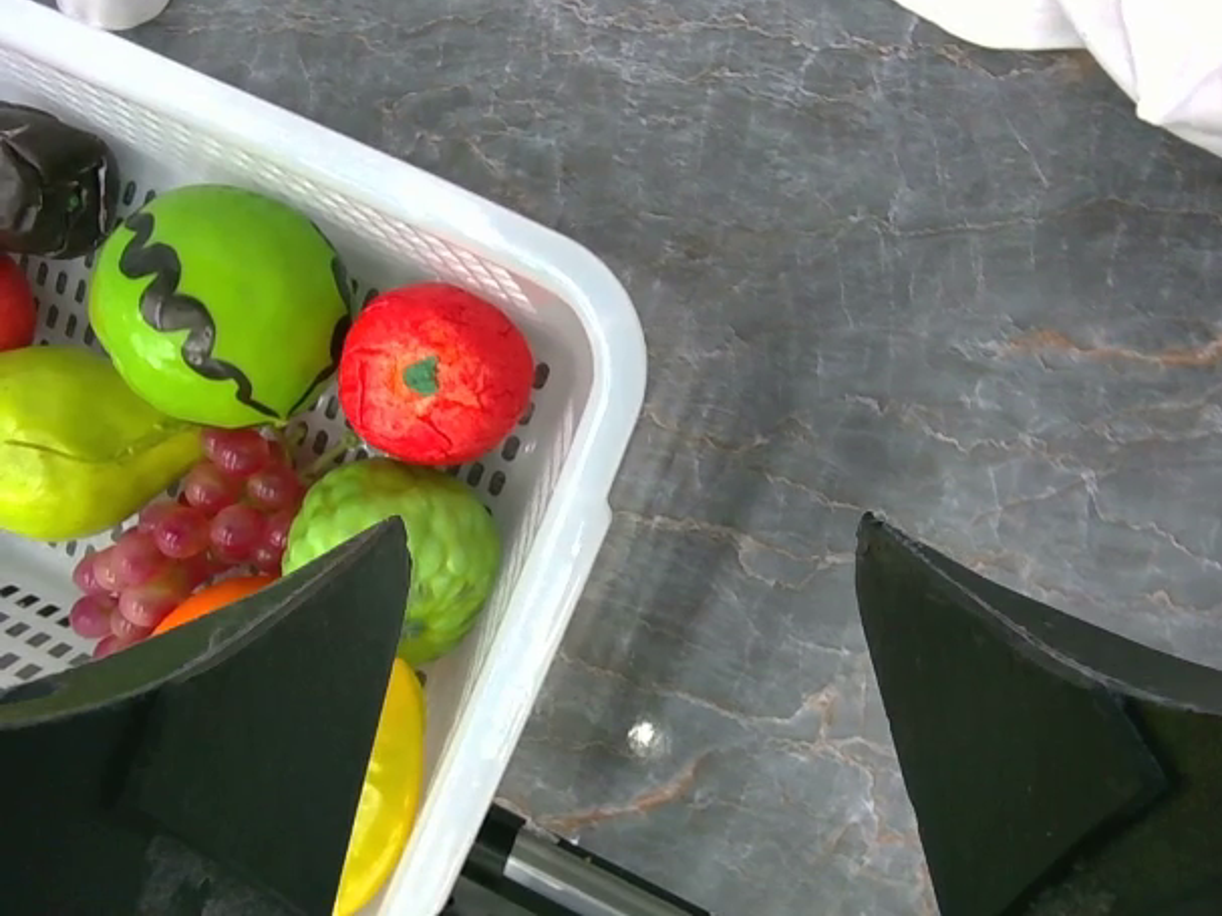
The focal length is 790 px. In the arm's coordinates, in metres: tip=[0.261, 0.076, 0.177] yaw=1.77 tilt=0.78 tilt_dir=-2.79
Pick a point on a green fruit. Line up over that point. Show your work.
Green fruit: pixel (216, 290)
Spot straight below the gripper: (695, 446)
Gap right in the image ≈ -0.140 m
Gap up in the image ≈ 0.057 m
Image right, in the arm's axes = (cos(yaw), sin(yaw)) = (cos(1.77), sin(1.77)) = (-0.198, 0.980)
Image up, in the arm's axes = (-sin(yaw), cos(yaw)) = (-0.980, -0.198)
Move = gap right × image right + gap up × image up = -0.140 × (-0.198, 0.980) + 0.057 × (-0.980, -0.198) = (-0.028, -0.148) m
Goal = tip + move = (0.261, 0.076) + (-0.028, -0.148) = (0.233, -0.072) m
Length of the move = √((-0.028)² + (-0.148)²) = 0.151 m
Lined up before moving (within 0.02 m)? 0.151 ≥ 0.02, so no
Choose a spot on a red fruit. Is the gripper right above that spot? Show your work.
Red fruit: pixel (435, 363)
Spot straight below the gripper: (695, 446)
Gap right in the image ≈ -0.076 m
Gap up in the image ≈ 0.034 m
Image right, in the arm's axes = (cos(yaw), sin(yaw)) = (cos(1.77), sin(1.77)) = (-0.198, 0.980)
Image up, in the arm's axes = (-sin(yaw), cos(yaw)) = (-0.980, -0.198)
Move = gap right × image right + gap up × image up = -0.076 × (-0.198, 0.980) + 0.034 × (-0.980, -0.198) = (-0.018, -0.081) m
Goal = tip + move = (0.261, 0.076) + (-0.018, -0.081) = (0.243, -0.005) m
Length of the move = √((-0.018)² + (-0.081)²) = 0.083 m
Lined up (within 0.02 m)? 0.083 ≥ 0.02, so no
